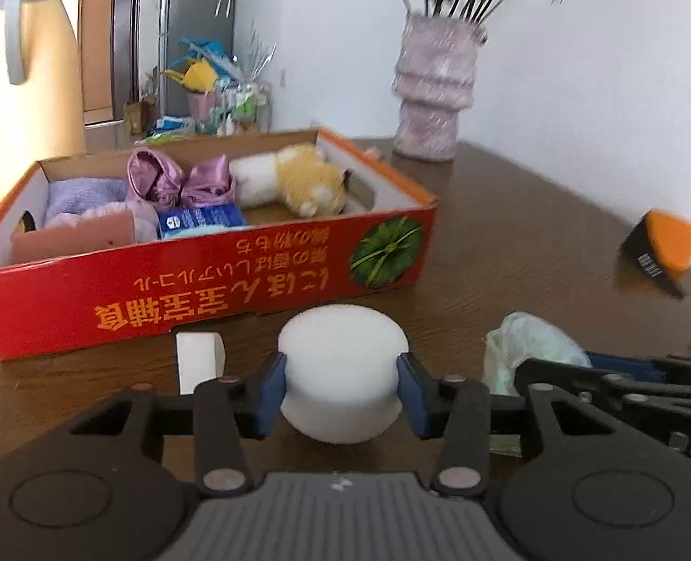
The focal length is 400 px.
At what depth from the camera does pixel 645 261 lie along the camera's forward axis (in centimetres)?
39.0

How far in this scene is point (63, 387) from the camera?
0.191 m

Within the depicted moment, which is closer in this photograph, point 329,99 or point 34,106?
point 34,106

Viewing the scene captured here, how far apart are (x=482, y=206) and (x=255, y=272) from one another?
0.343 m

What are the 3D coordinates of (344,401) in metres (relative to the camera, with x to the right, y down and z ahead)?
(0.000, 0.042, 0.136)

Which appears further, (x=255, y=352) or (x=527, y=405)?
(x=255, y=352)

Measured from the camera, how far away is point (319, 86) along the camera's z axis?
4.722 feet

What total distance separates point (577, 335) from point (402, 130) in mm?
464

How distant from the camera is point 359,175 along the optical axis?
37.4 centimetres

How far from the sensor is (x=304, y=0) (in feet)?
4.632

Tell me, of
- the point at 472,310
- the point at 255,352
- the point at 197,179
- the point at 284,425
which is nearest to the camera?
the point at 284,425

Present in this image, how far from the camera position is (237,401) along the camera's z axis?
3.84 inches

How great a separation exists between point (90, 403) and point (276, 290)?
0.452ft

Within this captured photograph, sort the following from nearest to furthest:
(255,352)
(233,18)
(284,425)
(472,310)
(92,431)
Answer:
1. (92,431)
2. (284,425)
3. (255,352)
4. (472,310)
5. (233,18)

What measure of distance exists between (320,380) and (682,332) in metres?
0.373

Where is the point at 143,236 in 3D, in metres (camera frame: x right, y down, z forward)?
(-0.156, -0.033, 0.281)

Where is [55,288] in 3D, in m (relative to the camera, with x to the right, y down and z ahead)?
(-0.164, 0.007, 0.185)

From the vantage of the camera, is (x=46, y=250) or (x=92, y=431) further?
(x=46, y=250)

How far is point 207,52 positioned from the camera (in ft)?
6.858

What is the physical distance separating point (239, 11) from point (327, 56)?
5.092 ft

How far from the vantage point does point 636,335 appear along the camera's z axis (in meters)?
0.285

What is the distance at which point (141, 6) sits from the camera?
3133mm

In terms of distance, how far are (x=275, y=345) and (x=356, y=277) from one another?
0.251ft
